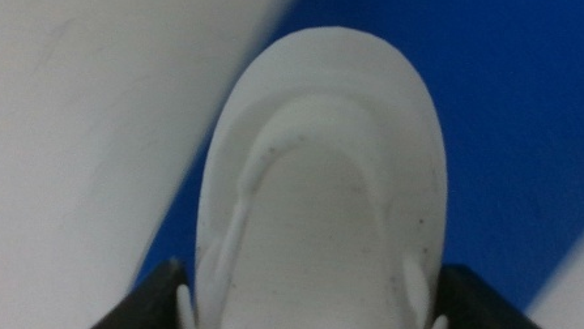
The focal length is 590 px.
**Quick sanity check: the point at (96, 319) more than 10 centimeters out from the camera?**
yep

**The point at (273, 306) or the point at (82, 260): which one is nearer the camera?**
point at (273, 306)

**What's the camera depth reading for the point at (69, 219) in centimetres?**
17.7

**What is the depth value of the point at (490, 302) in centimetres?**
10.2

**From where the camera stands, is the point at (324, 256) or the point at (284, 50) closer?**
point at (324, 256)

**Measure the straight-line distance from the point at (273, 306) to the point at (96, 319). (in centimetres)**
8.6

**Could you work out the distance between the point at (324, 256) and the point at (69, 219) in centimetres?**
9.2

